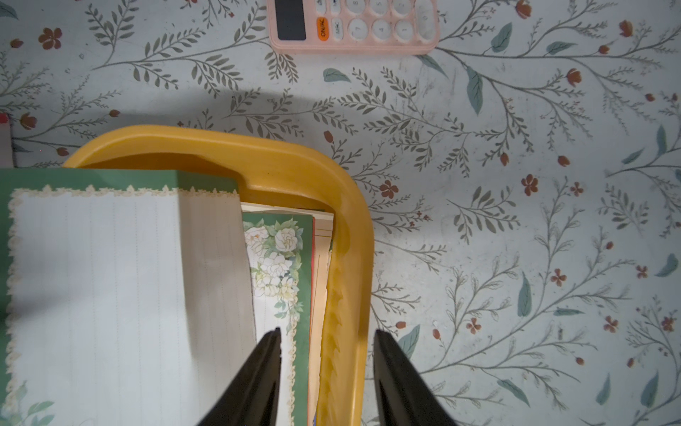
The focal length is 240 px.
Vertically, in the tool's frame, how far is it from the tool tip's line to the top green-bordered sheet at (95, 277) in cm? 0.8 cm up
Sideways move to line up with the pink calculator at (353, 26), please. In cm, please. 1.6 cm to the right
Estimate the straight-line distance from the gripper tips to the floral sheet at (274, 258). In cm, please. About 8.5 cm
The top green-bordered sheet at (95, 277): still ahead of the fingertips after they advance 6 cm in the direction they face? No
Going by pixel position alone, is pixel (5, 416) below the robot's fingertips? Yes
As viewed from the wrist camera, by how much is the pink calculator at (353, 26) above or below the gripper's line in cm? 12.4 cm up
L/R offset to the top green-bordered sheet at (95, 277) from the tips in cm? 11.5 cm to the left
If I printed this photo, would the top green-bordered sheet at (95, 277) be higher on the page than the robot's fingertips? Yes
